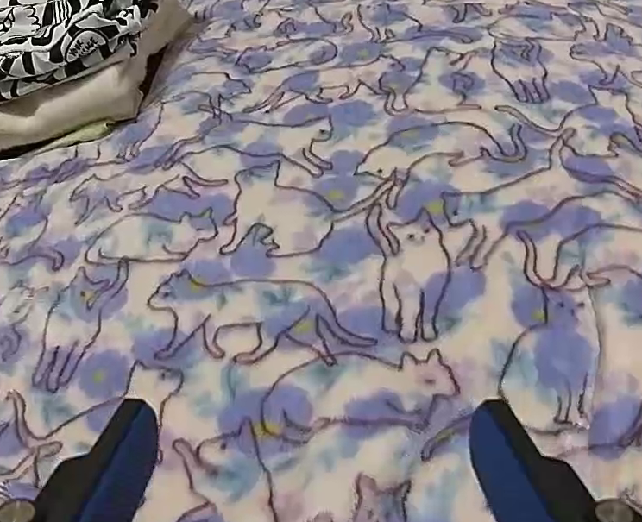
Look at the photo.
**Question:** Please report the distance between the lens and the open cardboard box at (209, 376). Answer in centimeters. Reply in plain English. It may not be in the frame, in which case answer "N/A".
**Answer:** N/A

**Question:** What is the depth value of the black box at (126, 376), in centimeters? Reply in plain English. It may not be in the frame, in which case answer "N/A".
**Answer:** N/A

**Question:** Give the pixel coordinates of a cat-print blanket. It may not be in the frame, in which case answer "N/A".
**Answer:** (485, 208)

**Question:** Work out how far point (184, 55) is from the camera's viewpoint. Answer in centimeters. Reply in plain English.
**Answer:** Measured from the camera, point (184, 55) is 60 centimeters away.

